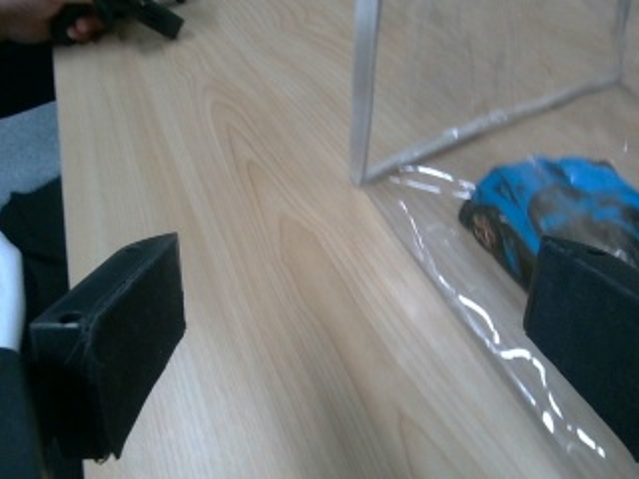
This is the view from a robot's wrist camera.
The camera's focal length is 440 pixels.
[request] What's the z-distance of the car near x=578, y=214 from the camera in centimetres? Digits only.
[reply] 19.8
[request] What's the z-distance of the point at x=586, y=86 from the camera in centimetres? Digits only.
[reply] 29.8
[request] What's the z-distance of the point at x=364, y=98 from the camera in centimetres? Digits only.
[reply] 21.4
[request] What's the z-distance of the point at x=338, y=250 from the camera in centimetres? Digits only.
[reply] 23.6
